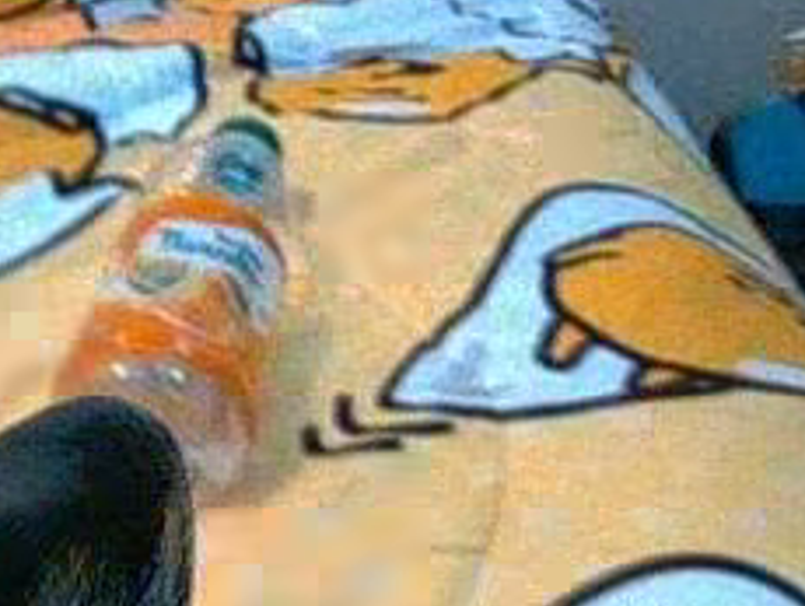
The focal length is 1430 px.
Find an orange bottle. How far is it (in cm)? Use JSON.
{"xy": [173, 341], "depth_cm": 37.2}
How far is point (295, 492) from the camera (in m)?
0.380
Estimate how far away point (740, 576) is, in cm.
37.0
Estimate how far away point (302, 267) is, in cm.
48.4
